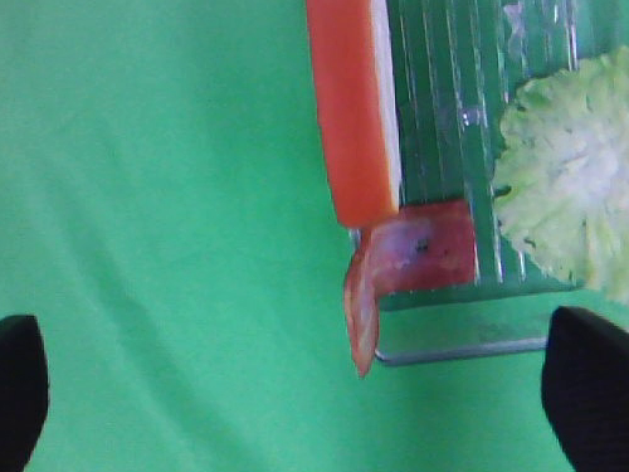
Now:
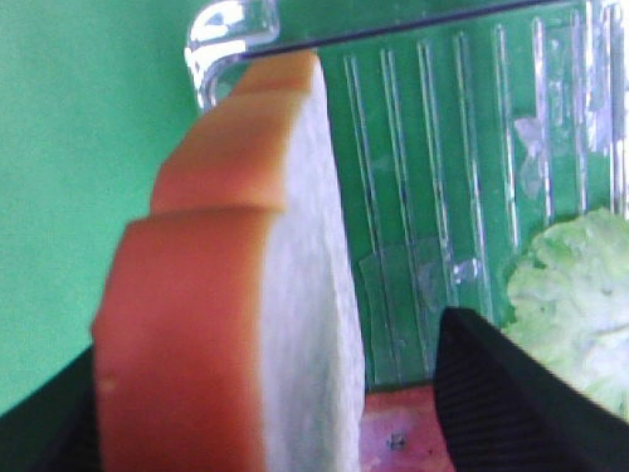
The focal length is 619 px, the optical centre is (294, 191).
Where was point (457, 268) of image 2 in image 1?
[465, 114]
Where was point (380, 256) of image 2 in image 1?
[414, 103]
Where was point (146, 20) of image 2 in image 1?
out of view
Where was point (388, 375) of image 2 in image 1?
[416, 194]
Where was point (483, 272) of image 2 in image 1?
[484, 116]
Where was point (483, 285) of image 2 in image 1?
[484, 125]
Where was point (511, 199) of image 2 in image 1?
[502, 63]
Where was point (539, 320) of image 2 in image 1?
[522, 151]
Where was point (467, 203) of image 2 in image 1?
[473, 67]
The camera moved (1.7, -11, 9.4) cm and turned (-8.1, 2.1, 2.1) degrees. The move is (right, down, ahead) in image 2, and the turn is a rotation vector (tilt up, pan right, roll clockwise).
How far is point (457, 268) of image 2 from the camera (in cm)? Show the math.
In image 1: (465, 114)
Lens distortion: small
Without the rotation = (465, 114) rotated by (8.1, -2.1, -2.1) degrees = (441, 18)
Parallax in y = 18 - 268 = -250 px
Pixels from centre = 18 - 191 = -173 px
Depth = (focal length * move down - pixels from centre * move ahead) / parallax = (619 * (-11) - (-173) * 9.4) / (-250) = (-6809 - (-1626.2)) / (-250) = -5182.8 / (-250) = 20.7 cm
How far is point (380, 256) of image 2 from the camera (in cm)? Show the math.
In image 1: (414, 103)
Lens distortion: small
Without the rotation = (414, 103) rotated by (8.1, -2.1, -2.1) degrees = (389, 8)
Parallax in y = 8 - 256 = -248 px
Pixels from centre = 8 - 191 = -183 px
Depth = (focal length * move down - pixels from centre * move ahead) / parallax = (619 * (-11) - (-183) * 9.4) / (-248) = (-6809 - (-1720.2)) / (-248) = -5088.8 / (-248) = 20.5 cm
